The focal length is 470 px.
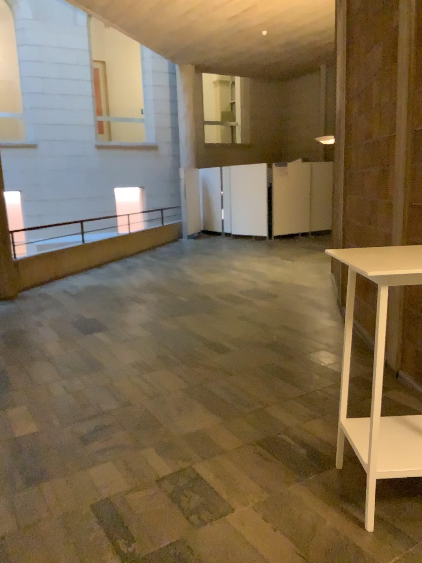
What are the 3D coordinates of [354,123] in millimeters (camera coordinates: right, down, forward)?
(1409, -1490, 4617)

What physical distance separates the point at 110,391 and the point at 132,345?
3.36 feet

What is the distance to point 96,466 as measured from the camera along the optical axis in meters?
2.61

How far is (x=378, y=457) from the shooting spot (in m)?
2.09

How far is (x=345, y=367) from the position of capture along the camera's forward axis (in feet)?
7.84

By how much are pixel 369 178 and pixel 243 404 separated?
2445 millimetres

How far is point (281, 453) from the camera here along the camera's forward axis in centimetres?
266

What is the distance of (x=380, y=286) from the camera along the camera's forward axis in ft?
6.01

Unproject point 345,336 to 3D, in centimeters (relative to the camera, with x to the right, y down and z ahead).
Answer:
(67, 31, 236)

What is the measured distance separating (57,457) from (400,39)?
3469 millimetres

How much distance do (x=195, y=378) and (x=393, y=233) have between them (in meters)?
1.91

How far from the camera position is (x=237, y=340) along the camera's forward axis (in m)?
4.55

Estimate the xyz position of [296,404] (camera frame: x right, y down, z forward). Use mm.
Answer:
(592, 883, 3221)

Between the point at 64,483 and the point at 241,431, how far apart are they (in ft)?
3.50

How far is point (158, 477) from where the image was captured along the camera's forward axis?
249cm

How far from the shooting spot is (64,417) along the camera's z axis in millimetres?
3154

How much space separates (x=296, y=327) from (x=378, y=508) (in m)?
2.71

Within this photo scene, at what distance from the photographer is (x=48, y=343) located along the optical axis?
4.68m
